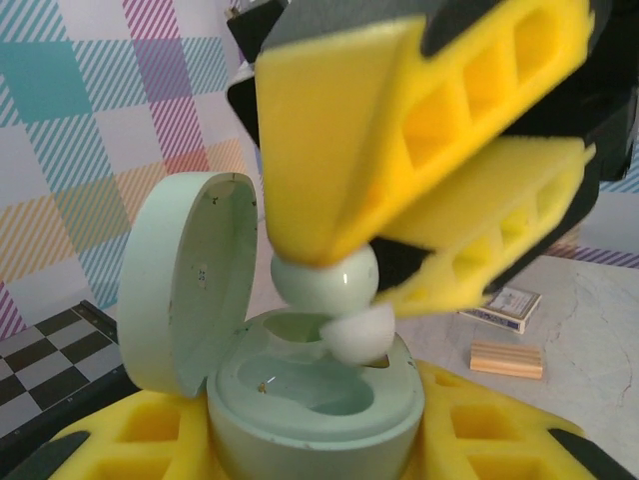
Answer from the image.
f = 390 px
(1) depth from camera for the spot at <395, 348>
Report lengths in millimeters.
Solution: 80
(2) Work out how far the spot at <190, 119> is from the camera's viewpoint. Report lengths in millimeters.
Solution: 667
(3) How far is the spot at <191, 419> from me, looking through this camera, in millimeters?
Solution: 63
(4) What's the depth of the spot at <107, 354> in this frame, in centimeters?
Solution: 38.5
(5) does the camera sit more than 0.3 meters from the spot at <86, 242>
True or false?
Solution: True
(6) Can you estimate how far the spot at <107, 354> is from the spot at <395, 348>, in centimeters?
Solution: 38.7
